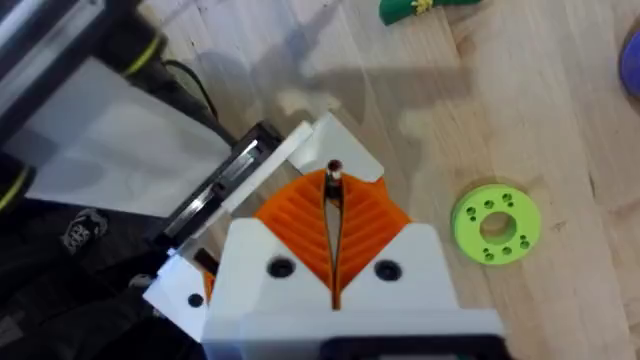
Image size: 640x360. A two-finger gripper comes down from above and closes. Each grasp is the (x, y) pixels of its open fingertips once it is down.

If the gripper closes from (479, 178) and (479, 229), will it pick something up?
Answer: No

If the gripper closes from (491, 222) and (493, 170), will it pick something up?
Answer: Yes

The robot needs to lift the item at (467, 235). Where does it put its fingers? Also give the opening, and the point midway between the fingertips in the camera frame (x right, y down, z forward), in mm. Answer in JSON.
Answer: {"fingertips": [[453, 253], [488, 223]], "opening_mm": 50, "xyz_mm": [162, 71, 404]}

